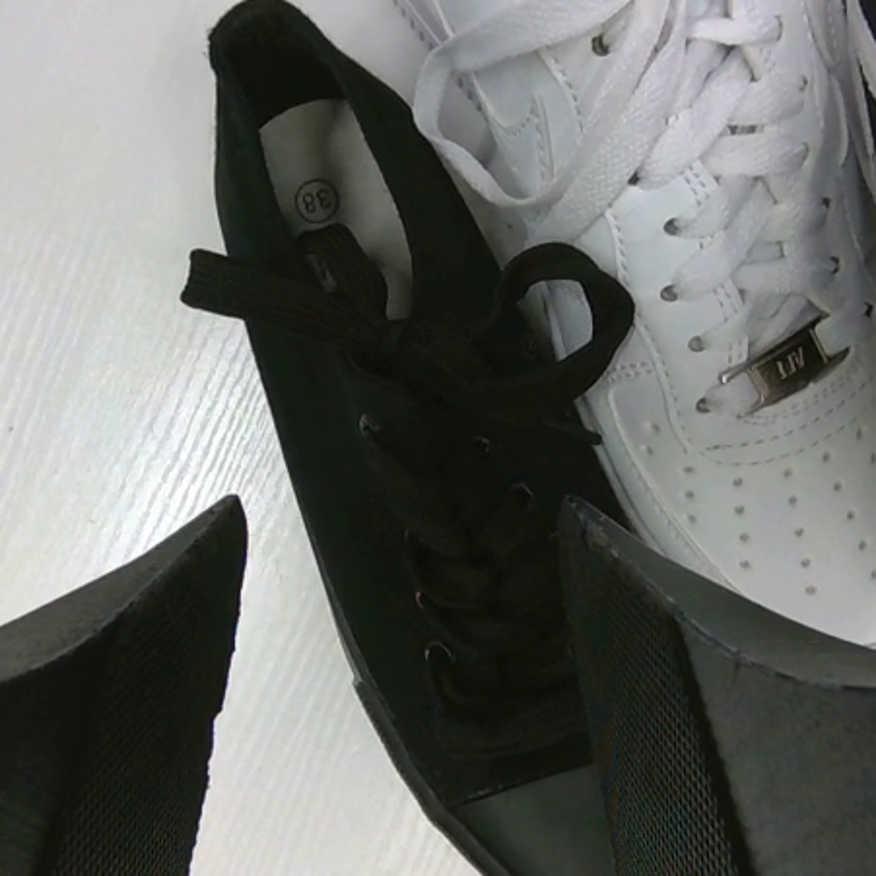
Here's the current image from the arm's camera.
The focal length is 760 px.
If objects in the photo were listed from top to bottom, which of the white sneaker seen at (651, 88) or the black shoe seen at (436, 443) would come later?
The black shoe
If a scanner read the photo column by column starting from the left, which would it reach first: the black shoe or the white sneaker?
The black shoe
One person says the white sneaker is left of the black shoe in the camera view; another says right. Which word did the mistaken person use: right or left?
Left
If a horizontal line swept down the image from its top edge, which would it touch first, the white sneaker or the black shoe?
The white sneaker
